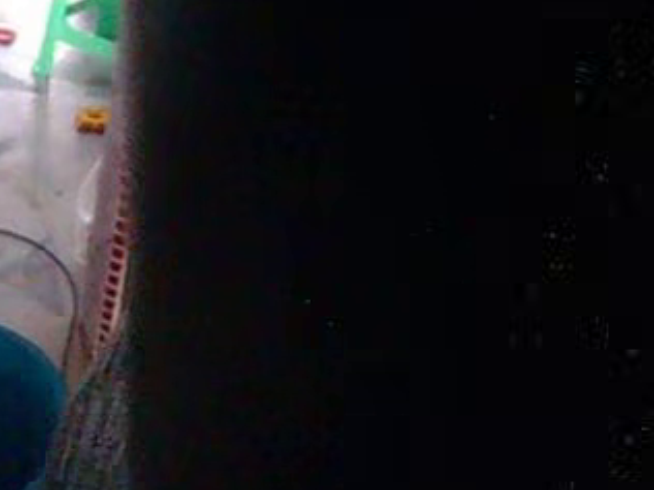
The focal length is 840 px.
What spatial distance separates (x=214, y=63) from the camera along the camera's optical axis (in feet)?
0.171

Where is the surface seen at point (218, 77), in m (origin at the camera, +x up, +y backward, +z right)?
(0.011, -0.052, -0.007)

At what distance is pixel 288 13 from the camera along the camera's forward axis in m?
0.052

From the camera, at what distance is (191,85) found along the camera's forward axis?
0.052 metres

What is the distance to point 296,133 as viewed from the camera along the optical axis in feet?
0.177

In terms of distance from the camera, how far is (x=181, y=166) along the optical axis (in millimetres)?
53

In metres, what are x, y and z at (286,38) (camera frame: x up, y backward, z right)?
(0.013, -0.052, -0.003)

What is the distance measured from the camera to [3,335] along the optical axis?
805mm

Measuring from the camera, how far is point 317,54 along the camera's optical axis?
53 mm

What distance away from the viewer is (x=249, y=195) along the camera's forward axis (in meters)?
0.055

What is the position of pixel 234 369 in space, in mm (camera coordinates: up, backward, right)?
(-8, -58, -6)

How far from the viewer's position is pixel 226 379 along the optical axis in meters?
0.058
